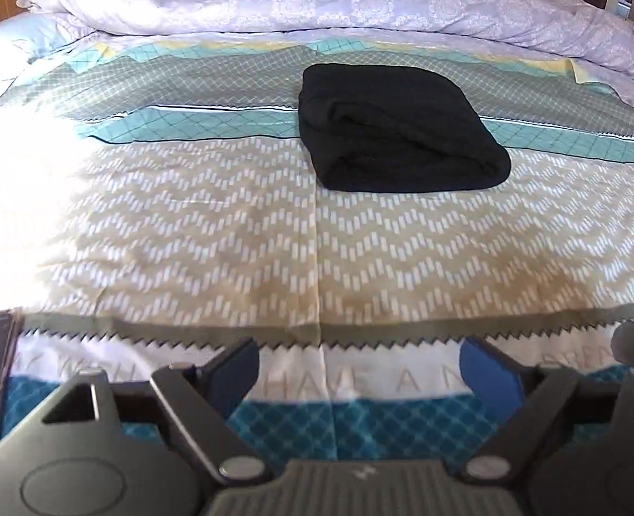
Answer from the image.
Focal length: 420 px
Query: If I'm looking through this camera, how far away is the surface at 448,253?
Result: 0.337 meters
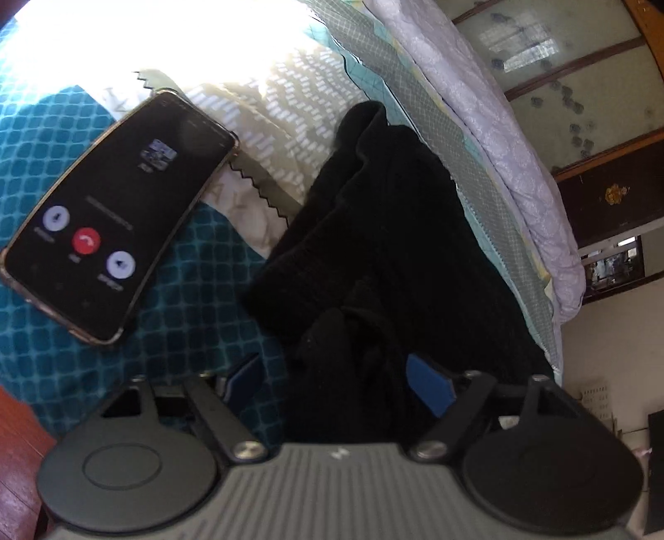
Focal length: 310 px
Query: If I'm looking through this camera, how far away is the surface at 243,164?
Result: 0.194 meters
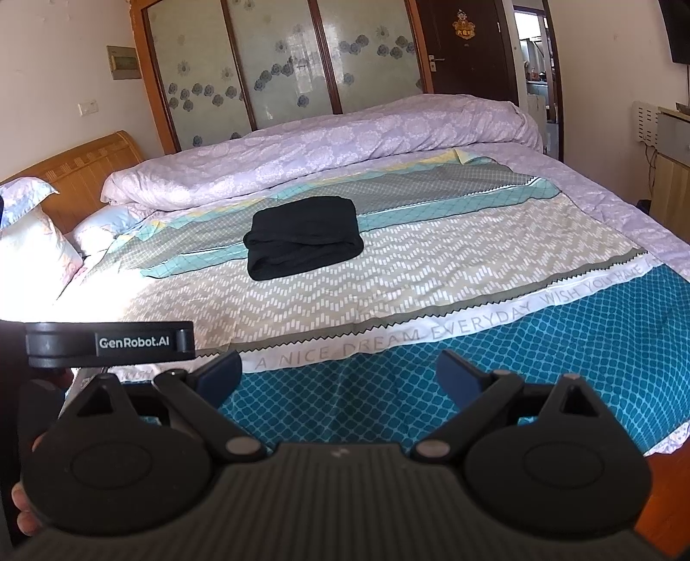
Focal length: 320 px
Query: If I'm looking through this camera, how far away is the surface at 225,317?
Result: 0.484 meters
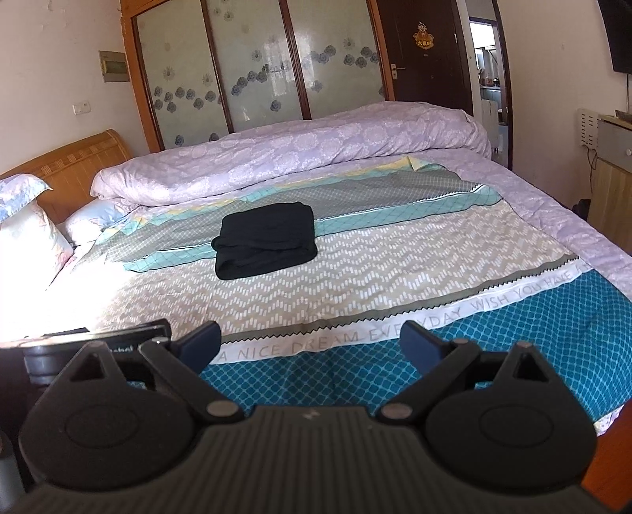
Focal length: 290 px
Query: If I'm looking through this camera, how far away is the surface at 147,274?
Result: 0.665 meters
